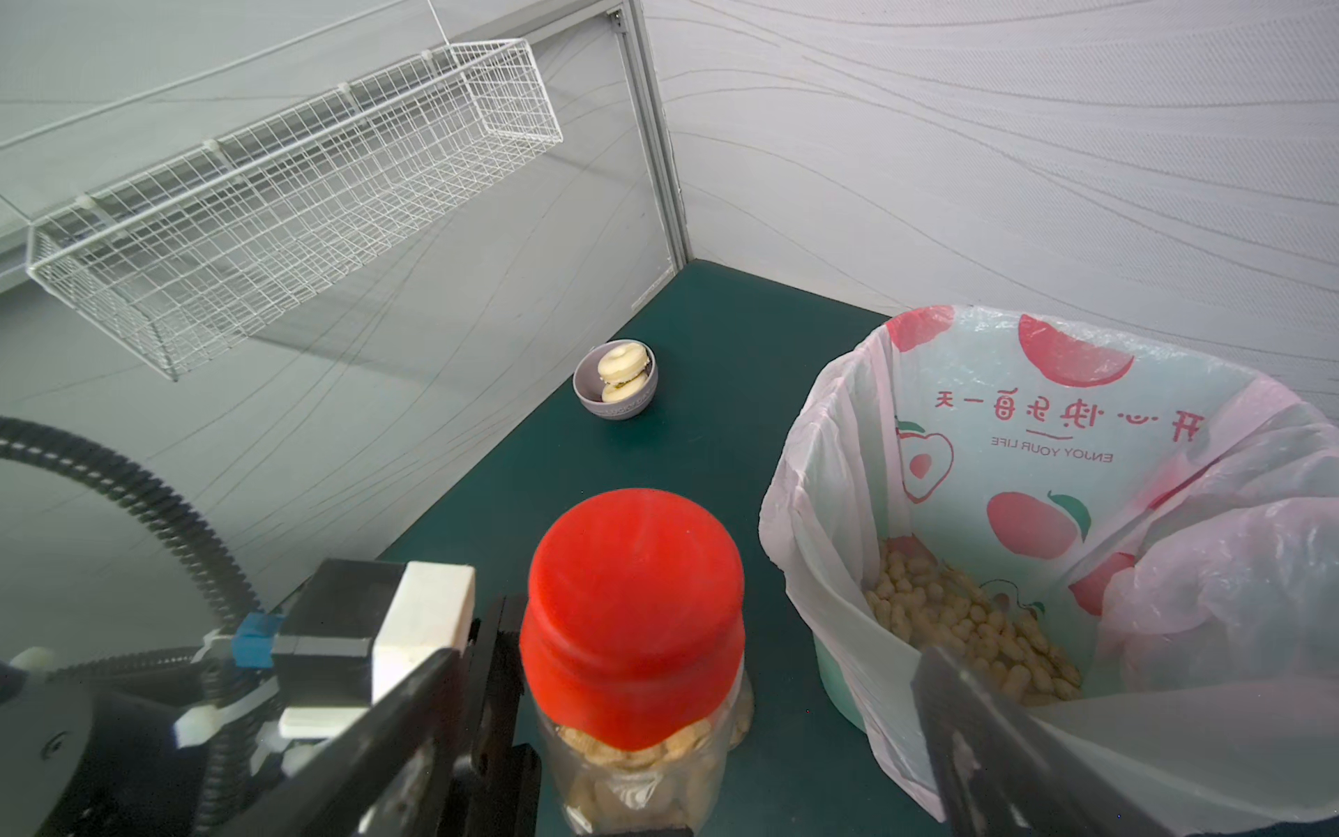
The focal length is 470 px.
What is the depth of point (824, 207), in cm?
66.8
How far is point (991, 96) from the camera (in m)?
0.47
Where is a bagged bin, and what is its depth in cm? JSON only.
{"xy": [1099, 466], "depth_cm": 29.4}
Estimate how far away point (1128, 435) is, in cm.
27.8
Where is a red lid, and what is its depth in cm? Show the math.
Location: (676, 637)
Endpoints: (529, 604), (743, 635)
Apparent size = √((743 − 529)² + (635 − 604)²) = 216 px
Physical size ≈ 6.1 cm
Depth = focal length × physical size / apparent size = 470 × 6.1 / 216 = 13.3 cm
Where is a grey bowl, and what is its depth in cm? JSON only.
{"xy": [588, 385], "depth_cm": 66.8}
